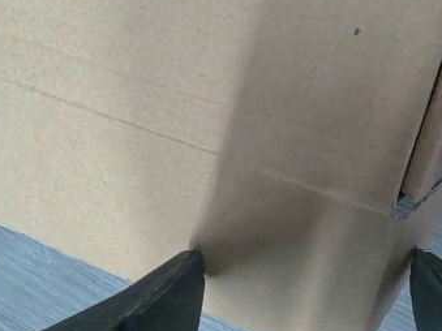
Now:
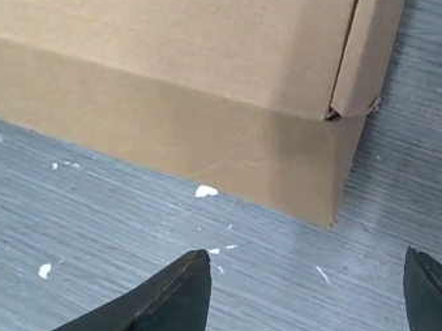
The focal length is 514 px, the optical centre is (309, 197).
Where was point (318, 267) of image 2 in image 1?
hidden
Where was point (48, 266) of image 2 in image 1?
hidden
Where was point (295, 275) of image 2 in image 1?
hidden
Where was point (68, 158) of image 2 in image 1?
hidden
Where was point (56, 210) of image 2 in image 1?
hidden
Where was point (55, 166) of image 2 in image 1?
hidden
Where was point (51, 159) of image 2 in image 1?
hidden
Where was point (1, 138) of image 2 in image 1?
hidden
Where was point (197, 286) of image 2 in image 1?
on the gripper
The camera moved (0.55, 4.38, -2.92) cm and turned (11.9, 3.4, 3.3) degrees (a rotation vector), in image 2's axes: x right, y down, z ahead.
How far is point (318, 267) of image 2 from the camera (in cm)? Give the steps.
Same point in image 1: hidden, so can't triangulate
Depth by eye ≈ 22.5 cm
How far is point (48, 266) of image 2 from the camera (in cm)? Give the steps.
Same point in image 1: hidden, so can't triangulate
Depth by eye ≈ 26.6 cm
